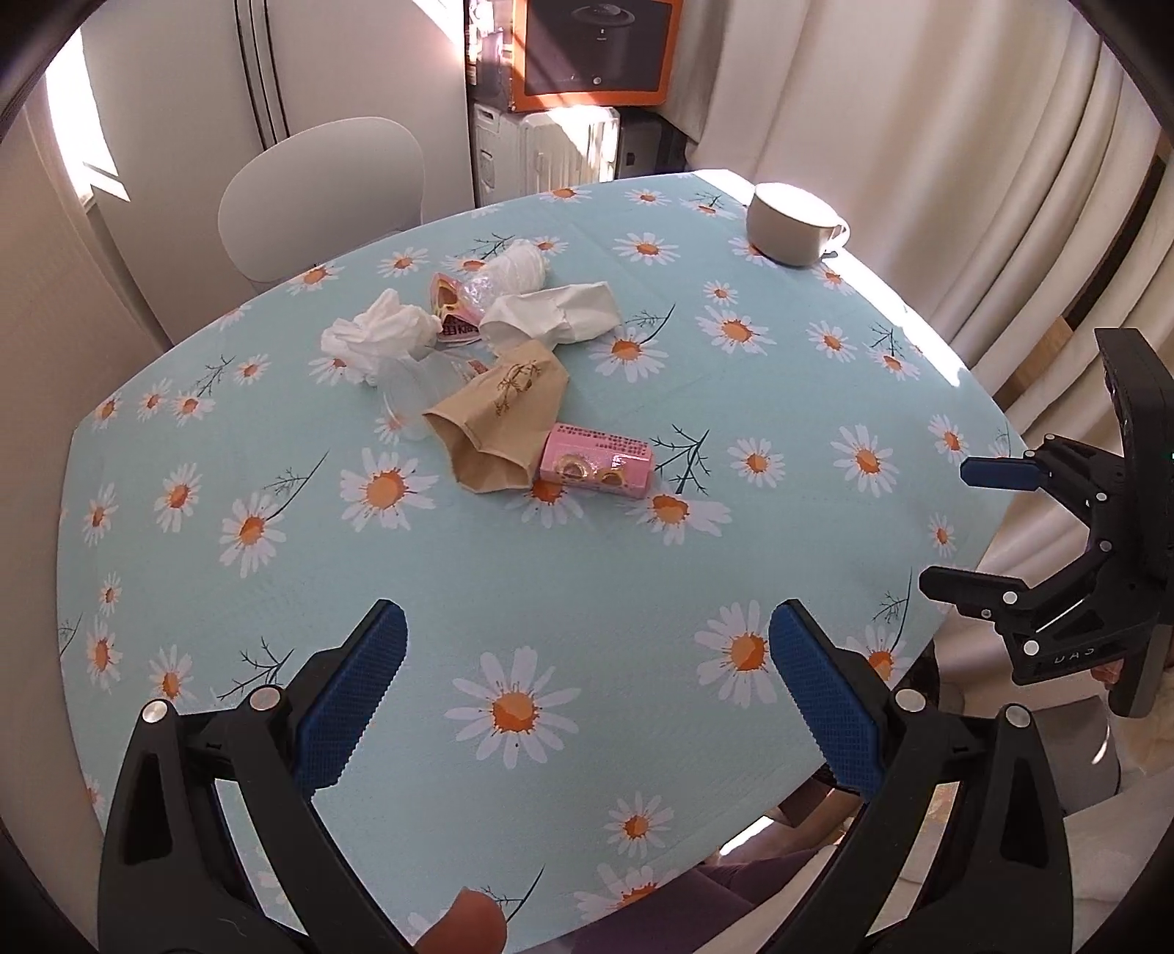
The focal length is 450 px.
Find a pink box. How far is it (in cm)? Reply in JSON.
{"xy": [596, 459], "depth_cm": 25.5}
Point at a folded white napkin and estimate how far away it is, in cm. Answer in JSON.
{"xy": [555, 315], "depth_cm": 30.5}
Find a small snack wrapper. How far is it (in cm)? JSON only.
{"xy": [452, 312], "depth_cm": 30.4}
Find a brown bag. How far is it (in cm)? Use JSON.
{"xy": [500, 415], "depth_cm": 24.7}
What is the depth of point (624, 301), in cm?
36.8
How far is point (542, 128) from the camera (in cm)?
77.8
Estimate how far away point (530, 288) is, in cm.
33.8
